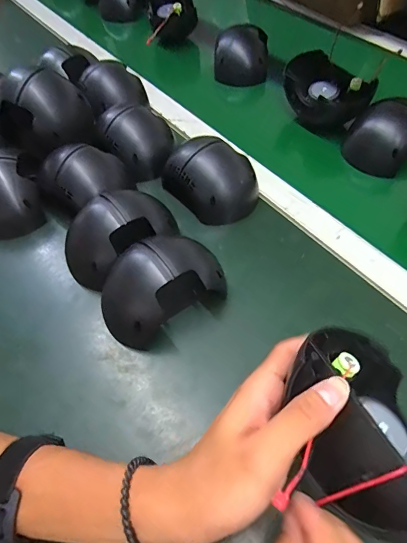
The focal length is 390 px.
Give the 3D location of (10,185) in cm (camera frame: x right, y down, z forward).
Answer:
(-23.2, -10.3, 47.2)

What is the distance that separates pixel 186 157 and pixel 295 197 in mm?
149

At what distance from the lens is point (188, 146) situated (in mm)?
480

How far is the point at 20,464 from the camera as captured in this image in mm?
263

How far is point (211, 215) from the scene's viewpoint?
48.0 cm

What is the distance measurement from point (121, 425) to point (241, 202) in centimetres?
29.0

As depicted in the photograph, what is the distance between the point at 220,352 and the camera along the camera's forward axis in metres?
0.39

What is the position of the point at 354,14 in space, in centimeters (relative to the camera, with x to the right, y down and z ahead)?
(29.1, -49.3, 75.5)

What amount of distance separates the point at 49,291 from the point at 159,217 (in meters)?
0.15

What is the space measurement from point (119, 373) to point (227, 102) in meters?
0.58

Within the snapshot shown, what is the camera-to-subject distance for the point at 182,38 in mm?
760

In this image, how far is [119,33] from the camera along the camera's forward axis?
902 millimetres

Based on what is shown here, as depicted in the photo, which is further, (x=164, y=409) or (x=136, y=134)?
(x=136, y=134)

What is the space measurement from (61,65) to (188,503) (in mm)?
656

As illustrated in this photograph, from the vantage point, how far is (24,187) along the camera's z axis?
0.48 meters

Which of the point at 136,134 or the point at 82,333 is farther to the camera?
the point at 136,134

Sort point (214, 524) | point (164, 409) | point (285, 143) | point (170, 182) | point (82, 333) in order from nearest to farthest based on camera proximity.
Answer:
point (214, 524), point (164, 409), point (82, 333), point (170, 182), point (285, 143)

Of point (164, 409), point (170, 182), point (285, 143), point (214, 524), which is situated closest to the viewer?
point (214, 524)

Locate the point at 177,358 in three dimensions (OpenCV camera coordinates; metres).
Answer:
(-0.025, 0.084, 0.379)

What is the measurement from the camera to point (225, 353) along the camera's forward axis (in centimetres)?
38.5

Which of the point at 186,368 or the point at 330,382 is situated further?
the point at 186,368

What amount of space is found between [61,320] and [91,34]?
1009 mm

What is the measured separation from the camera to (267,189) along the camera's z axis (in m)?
0.50
